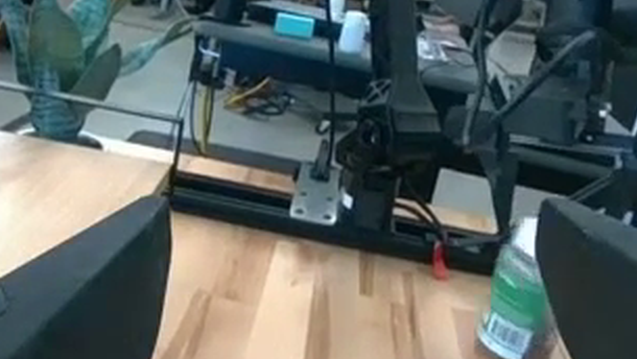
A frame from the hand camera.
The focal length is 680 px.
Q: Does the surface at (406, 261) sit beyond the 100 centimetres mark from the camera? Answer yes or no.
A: no
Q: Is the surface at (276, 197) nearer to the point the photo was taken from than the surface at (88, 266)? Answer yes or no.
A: no
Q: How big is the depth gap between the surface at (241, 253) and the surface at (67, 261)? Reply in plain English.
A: From the camera, the surface at (241, 253) is more distant than the surface at (67, 261) by 58.6 centimetres.
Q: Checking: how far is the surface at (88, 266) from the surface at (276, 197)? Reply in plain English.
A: The actual distance between the surface at (88, 266) and the surface at (276, 197) is close to 68.8 centimetres.
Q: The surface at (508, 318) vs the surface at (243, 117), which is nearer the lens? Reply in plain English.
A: Between the surface at (508, 318) and the surface at (243, 117), the one that comes first in depth is the surface at (508, 318).
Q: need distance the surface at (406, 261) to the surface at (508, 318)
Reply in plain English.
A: Taking depth into account, the surface at (406, 261) and the surface at (508, 318) are 15.8 centimetres apart.
